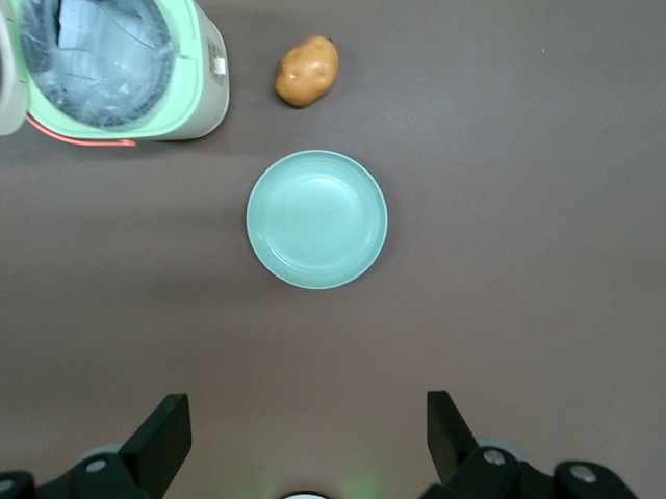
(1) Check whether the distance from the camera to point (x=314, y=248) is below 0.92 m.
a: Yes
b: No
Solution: a
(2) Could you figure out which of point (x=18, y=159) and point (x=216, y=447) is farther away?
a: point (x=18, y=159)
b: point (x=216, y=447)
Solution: b
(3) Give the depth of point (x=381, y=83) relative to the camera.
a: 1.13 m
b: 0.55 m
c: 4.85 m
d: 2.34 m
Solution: b
